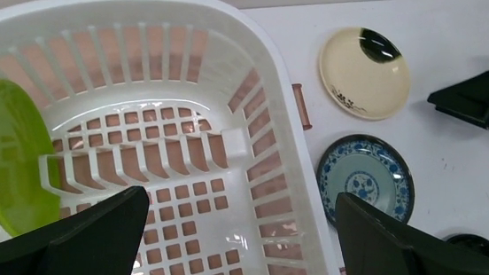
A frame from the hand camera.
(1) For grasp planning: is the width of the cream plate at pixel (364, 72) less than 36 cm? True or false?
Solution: True.
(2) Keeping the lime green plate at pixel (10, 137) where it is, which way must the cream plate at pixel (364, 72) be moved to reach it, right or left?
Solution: Left.
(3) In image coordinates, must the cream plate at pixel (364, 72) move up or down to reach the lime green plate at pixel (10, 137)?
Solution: Down.
